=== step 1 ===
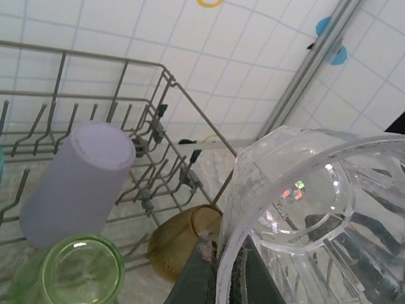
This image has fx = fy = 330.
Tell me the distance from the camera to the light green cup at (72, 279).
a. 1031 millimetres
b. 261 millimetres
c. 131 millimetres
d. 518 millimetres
b
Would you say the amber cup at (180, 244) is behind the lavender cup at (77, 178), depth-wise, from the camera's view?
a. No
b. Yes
b
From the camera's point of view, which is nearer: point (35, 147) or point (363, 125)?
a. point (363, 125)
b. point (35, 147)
b
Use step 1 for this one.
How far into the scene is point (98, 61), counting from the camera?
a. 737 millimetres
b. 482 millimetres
b
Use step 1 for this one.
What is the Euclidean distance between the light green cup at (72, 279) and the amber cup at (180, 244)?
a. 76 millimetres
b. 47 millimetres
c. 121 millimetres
c
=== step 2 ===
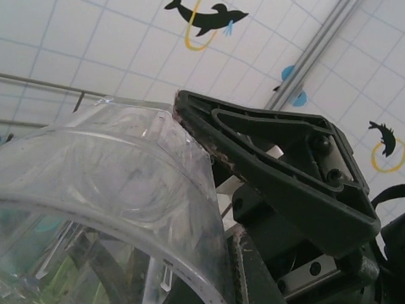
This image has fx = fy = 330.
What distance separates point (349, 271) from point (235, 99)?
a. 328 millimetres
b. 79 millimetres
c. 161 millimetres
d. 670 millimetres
d
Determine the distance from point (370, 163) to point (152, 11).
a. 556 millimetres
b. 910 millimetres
a
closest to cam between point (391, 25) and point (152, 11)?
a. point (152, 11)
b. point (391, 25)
a
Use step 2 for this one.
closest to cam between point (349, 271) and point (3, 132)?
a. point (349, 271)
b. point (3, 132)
a
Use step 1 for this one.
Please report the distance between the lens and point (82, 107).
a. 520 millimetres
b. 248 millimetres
a
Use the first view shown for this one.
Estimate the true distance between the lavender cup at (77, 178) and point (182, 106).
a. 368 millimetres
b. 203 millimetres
a
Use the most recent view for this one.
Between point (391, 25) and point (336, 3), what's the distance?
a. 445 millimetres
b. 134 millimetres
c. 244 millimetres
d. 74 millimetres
b
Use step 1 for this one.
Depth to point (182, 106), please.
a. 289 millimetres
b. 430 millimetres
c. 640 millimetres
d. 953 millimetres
c
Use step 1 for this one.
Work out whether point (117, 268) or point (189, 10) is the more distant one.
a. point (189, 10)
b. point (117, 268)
a
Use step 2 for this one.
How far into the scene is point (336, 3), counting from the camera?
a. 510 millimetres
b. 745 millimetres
b
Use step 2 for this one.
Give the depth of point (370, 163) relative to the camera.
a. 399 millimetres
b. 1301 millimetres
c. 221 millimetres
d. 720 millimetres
d
